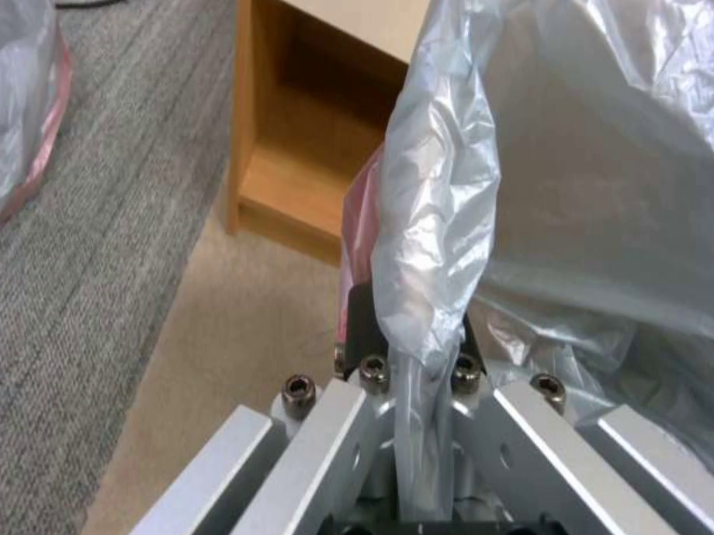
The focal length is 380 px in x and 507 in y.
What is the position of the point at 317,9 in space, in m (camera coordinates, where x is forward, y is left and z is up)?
(0.318, 0.033, 0.163)

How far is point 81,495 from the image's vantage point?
36.4cm

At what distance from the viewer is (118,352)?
422mm

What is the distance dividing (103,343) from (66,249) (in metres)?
0.10

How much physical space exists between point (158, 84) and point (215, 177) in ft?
0.53

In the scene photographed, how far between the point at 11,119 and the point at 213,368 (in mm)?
295

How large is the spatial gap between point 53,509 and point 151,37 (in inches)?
21.17

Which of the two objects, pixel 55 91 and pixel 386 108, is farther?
pixel 386 108

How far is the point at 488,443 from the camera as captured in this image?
3.56 inches

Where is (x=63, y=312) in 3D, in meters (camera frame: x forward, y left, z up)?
(0.421, 0.326, -0.037)

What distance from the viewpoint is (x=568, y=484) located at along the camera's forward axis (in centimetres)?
6.7

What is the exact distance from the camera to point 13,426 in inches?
14.50

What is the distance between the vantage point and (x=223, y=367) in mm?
448

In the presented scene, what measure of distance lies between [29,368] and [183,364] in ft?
0.48

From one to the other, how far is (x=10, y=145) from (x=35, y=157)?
0.02 metres

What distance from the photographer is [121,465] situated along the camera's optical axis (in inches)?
15.02

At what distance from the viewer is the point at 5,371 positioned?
384mm

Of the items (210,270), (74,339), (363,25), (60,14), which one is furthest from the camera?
(60,14)

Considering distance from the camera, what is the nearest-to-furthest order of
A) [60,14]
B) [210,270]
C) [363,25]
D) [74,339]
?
[363,25]
[74,339]
[210,270]
[60,14]

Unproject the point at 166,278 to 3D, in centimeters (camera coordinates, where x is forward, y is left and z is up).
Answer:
(47.1, 23.6, -1.0)

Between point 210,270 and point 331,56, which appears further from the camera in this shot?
point 331,56

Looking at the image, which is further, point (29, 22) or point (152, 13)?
point (152, 13)

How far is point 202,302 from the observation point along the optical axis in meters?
0.47
